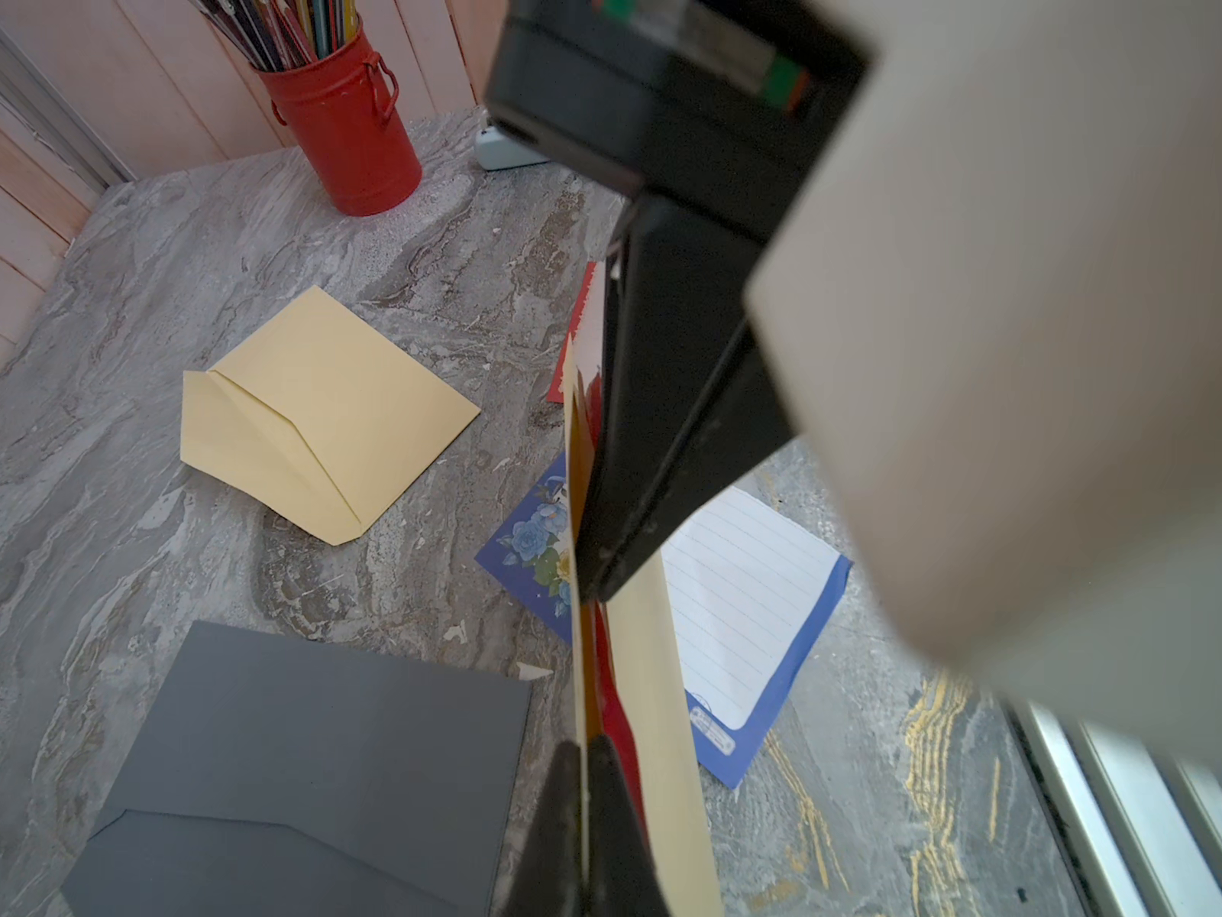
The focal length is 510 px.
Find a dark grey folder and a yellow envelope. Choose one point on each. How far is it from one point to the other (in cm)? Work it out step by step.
Dark grey folder: at (311, 788), depth ≈ 26.1 cm
Yellow envelope: at (316, 418), depth ≈ 37.1 cm
Difference in the image plane ≈ 19.4 cm
Depth difference = 37.1 - 26.1 = 11.0 cm
Total distance = sqrt(difference in the image plane^2 + depth difference^2) = sqrt(19.4^2 + 11.0^2) = 22.3 cm
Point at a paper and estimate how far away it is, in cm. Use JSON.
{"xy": [749, 568], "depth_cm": 27.9}
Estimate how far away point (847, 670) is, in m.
0.250
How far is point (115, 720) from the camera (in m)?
0.293
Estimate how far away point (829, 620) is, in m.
0.261
